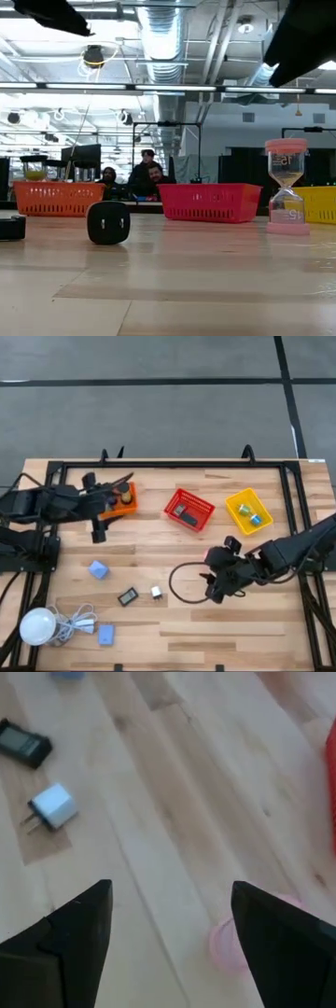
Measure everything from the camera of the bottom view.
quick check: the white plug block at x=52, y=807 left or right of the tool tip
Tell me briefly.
I'm going with left.

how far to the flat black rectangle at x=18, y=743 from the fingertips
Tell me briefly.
Looks like 27.8 centimeters.

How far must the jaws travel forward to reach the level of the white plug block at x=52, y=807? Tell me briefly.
16.4 centimeters or so.

